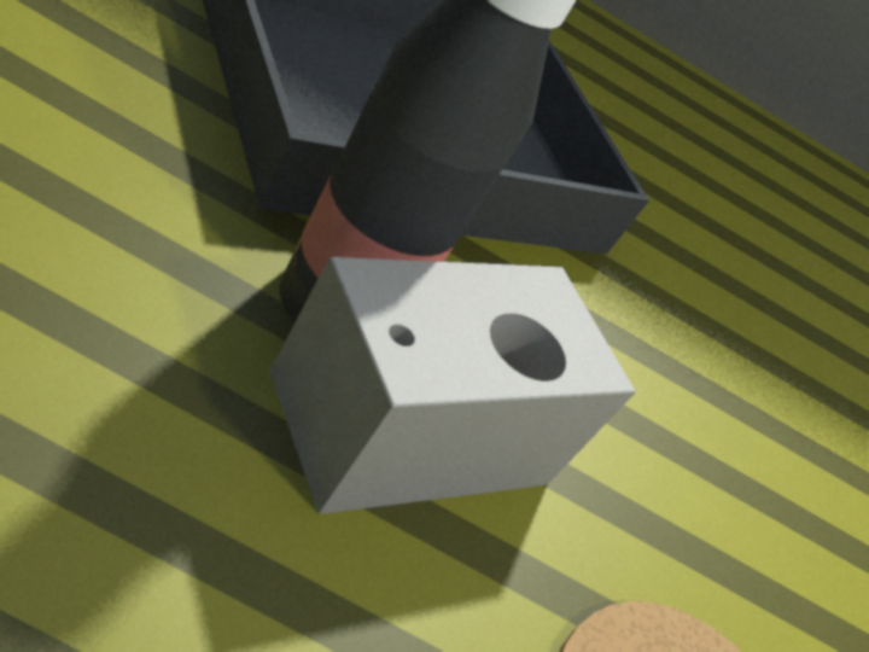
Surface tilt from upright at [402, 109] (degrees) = 0
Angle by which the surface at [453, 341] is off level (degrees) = 0
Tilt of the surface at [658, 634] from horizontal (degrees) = 0
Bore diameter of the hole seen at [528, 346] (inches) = 1.0
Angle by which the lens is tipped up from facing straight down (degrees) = 51
